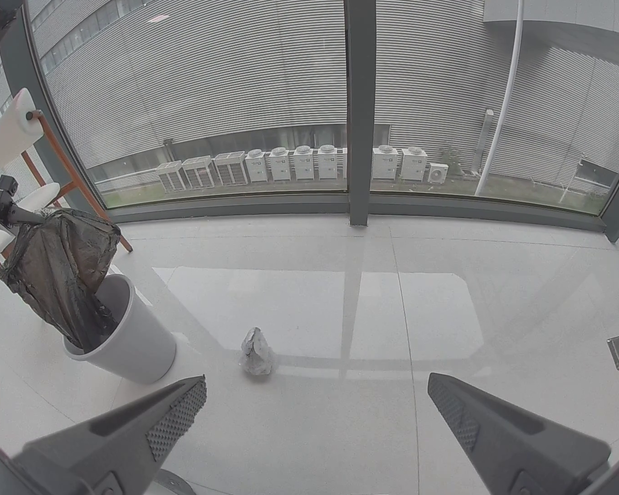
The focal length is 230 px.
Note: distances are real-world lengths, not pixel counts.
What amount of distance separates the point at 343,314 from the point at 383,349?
137 mm

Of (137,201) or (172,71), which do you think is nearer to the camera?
(172,71)

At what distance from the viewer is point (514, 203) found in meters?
0.794

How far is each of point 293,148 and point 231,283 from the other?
1.789 feet

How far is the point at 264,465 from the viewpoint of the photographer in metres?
0.355

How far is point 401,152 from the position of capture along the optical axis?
2.626ft

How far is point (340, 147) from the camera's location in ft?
2.742

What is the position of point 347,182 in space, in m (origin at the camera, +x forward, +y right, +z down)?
(0.911, 0.148, -0.258)

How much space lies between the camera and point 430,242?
72.4 centimetres

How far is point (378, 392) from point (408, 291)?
288 mm

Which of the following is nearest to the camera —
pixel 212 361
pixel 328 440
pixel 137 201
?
pixel 328 440

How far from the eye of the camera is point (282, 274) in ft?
2.293

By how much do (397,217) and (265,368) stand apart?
67.2cm

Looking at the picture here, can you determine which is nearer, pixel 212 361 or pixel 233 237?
pixel 212 361

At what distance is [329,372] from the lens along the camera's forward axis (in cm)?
48.6

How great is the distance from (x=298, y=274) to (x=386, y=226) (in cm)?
35.5

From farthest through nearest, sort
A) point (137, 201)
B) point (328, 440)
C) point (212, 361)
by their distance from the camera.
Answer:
point (137, 201) > point (212, 361) > point (328, 440)

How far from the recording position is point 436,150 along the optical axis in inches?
30.47

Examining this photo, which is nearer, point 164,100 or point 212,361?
point 212,361

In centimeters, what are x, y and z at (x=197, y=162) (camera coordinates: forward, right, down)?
(91.7, -47.5, -36.9)

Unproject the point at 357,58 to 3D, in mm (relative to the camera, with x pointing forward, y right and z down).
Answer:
(509, 121, -496)

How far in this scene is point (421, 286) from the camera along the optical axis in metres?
0.612

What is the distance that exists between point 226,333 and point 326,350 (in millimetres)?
271
